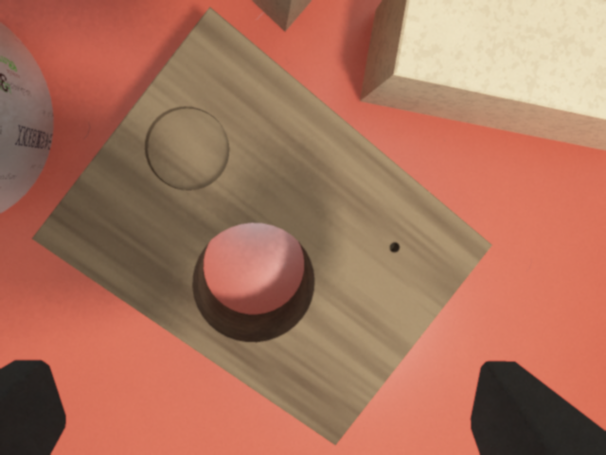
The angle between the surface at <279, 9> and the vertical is 0 degrees.
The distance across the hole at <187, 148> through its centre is 30 mm.
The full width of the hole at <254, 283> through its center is 46 mm.
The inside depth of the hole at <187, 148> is 5 mm.
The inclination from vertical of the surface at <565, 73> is 90 degrees.
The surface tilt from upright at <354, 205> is 90 degrees.
